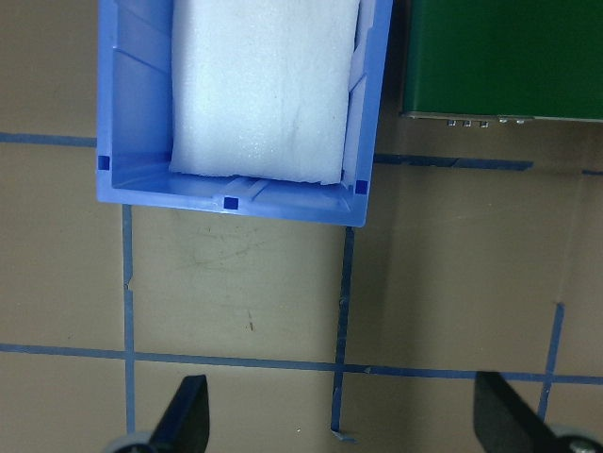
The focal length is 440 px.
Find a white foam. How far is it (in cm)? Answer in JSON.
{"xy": [260, 66], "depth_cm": 40.2}
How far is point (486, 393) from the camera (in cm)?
13.5
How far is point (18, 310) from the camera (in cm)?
48.6
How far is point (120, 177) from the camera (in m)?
0.33
